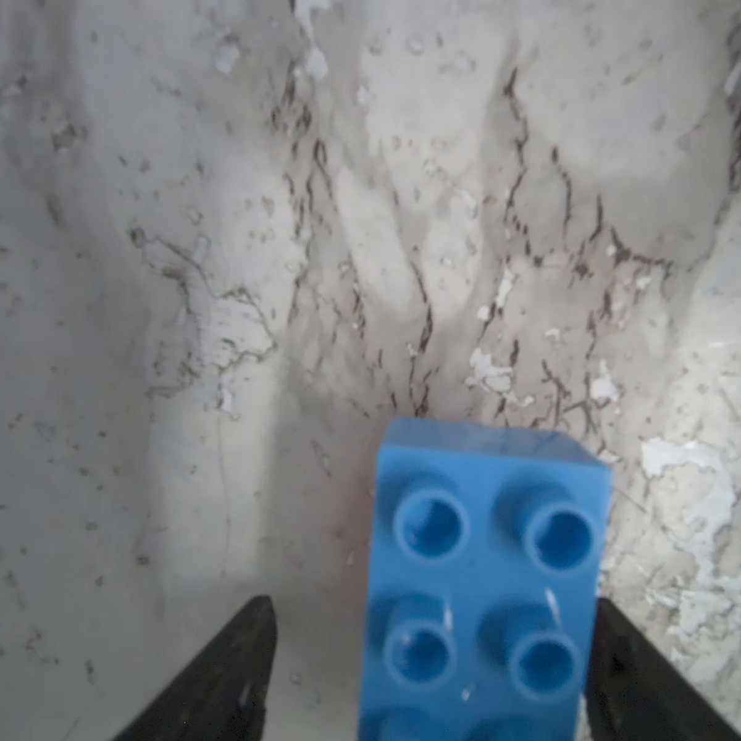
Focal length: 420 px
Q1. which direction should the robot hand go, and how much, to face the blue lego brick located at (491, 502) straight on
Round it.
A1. 1 centimetre to the right, 4 centimetres up.

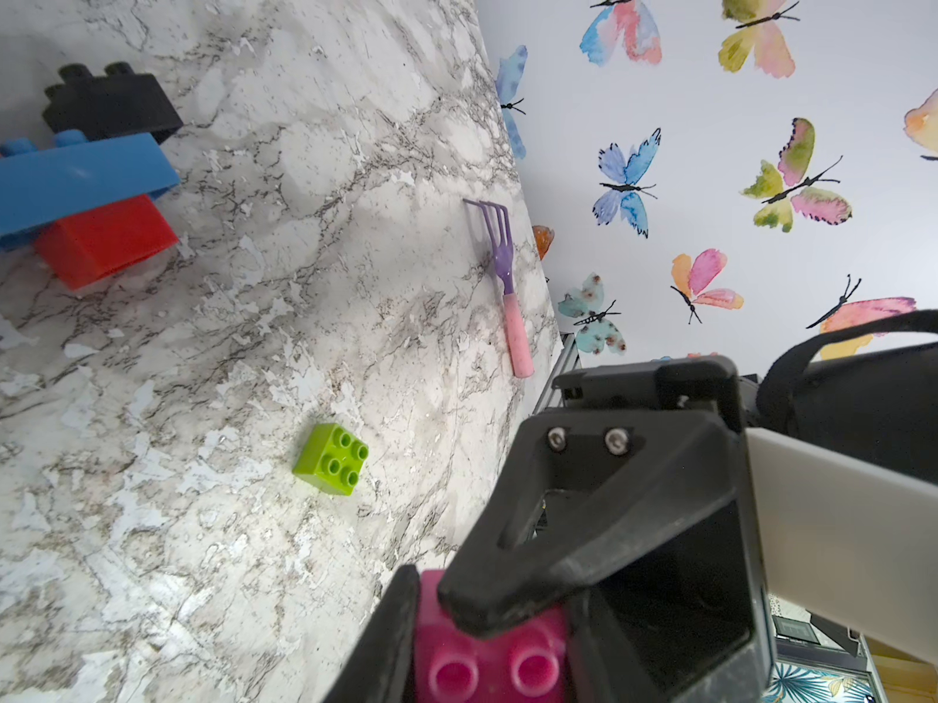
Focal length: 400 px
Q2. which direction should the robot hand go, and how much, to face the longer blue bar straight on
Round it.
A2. 15 centimetres to the left, 8 centimetres up.

